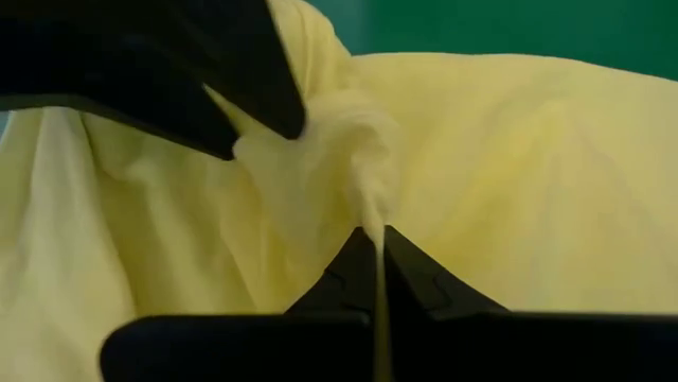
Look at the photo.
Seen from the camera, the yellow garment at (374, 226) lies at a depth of 102 millimetres.
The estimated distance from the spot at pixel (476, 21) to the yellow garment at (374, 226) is 143 millimetres.
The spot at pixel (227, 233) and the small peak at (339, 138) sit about 64 millimetres from each other.
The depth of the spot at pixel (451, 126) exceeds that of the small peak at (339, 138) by 34 millimetres.
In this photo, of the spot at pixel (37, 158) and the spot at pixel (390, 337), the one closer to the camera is the spot at pixel (390, 337).
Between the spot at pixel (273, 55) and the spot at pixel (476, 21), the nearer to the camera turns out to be the spot at pixel (273, 55).
